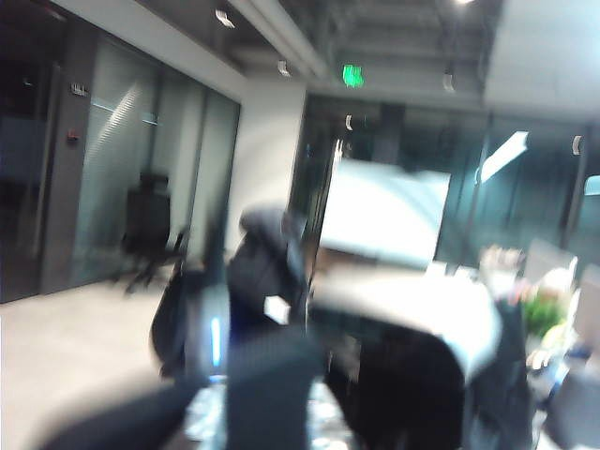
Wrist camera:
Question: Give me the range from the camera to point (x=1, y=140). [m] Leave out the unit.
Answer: 2.04

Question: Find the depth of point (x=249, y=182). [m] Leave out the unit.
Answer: 3.02

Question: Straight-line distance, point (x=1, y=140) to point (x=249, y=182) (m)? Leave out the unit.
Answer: 1.45

